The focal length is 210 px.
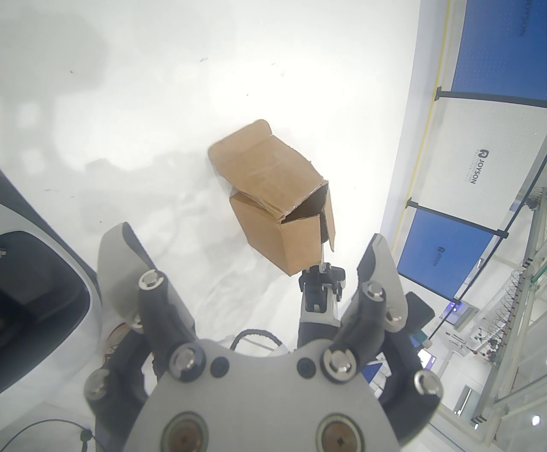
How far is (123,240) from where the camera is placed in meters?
0.095

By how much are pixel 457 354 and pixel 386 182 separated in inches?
291.59

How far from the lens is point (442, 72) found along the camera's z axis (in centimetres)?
202.7

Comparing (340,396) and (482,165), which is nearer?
(340,396)

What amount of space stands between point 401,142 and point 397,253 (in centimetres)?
219.5

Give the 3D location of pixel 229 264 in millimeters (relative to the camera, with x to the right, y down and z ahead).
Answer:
(-49, 52, 279)

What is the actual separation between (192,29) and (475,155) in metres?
3.210

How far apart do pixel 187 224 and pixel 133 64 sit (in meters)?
0.138

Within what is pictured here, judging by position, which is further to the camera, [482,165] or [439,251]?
[439,251]

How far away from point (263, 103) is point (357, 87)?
0.184m

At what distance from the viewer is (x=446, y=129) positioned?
2.264 meters

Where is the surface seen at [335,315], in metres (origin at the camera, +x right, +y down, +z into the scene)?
(0.085, 0.109, 0.248)

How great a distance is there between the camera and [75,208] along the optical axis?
0.489ft

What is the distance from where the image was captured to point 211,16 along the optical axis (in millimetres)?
152

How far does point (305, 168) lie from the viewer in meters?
0.191

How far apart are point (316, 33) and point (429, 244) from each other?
3.747 meters

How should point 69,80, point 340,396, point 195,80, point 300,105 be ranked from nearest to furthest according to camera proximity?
1. point 340,396
2. point 69,80
3. point 195,80
4. point 300,105

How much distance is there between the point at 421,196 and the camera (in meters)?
2.837

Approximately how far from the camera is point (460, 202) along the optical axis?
246.5cm

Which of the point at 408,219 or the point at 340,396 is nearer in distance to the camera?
the point at 340,396

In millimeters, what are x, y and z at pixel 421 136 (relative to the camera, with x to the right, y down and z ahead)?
(1864, -1068, 2353)

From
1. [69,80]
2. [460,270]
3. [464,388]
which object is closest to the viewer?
[69,80]

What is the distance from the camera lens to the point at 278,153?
0.205 metres
